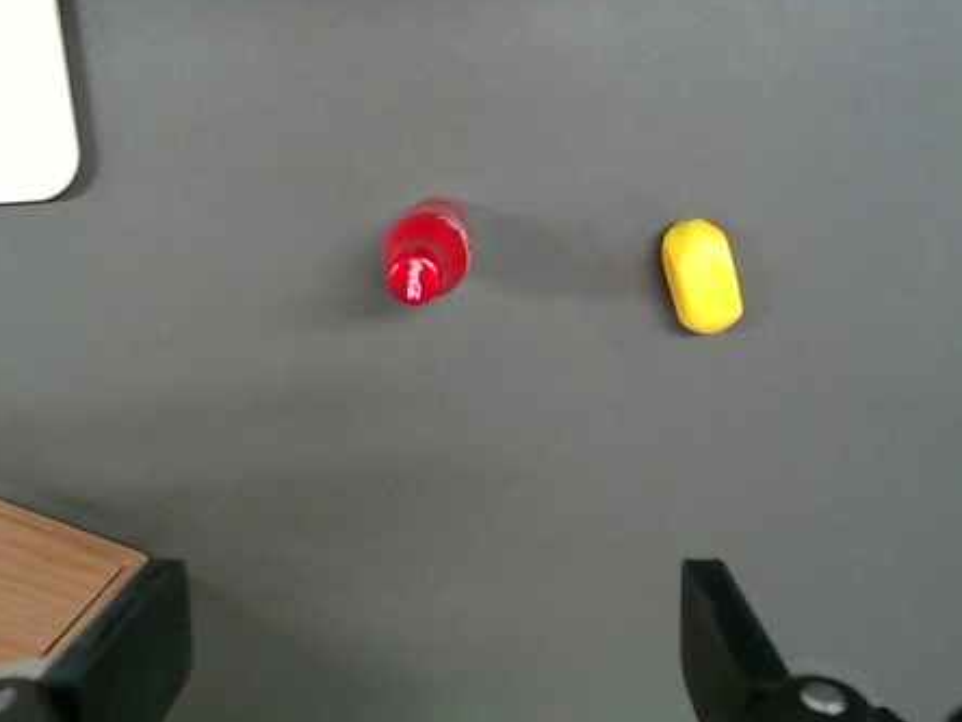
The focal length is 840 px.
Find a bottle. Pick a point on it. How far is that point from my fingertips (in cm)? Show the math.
Where the fingertips would meet: at (425, 576), depth ≈ 15.5 cm
Bottle: at (427, 250), depth ≈ 50.9 cm
Ahead = object depth − fingertip depth = 50.9 − 15.5 = 35.4 cm
Right of the fingertips ≈ -2.1 cm
Down from the fingertips ≈ -7.7 cm
Distance = √(ahead² + right² + down²) = √(35.4² + (-2.1)² + (-7.7)²) = 36.3 cm
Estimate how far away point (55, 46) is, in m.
0.586
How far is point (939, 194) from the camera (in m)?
0.607
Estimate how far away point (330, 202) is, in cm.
60.6
